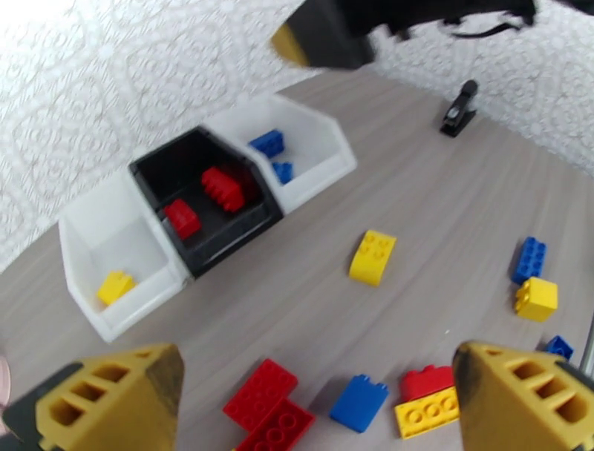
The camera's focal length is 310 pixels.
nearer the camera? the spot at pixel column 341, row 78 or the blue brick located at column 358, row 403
The blue brick located at column 358, row 403
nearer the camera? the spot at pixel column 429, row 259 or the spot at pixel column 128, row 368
The spot at pixel column 128, row 368
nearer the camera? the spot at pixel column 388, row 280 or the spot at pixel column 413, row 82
The spot at pixel column 388, row 280
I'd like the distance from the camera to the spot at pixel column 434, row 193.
~15.4 inches
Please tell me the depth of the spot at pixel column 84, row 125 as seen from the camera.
~15.5 inches
